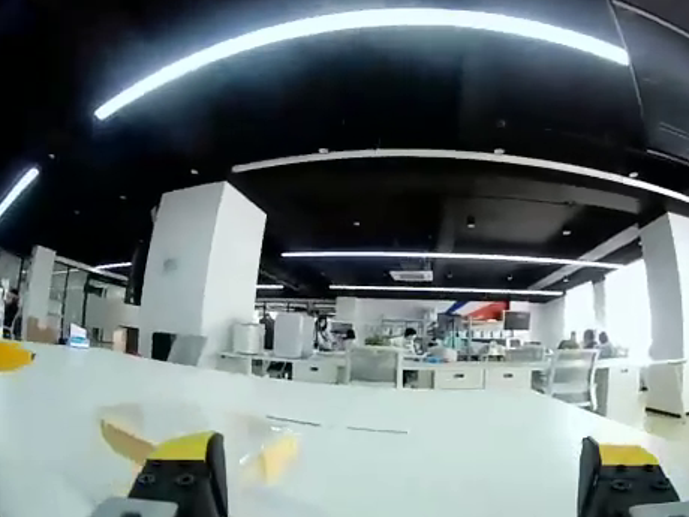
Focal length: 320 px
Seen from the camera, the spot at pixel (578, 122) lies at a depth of 2.12 meters.
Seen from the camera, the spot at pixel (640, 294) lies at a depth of 3.36 meters.
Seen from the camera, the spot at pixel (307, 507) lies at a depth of 0.24 meters.
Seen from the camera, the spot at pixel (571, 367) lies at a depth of 1.97 meters.
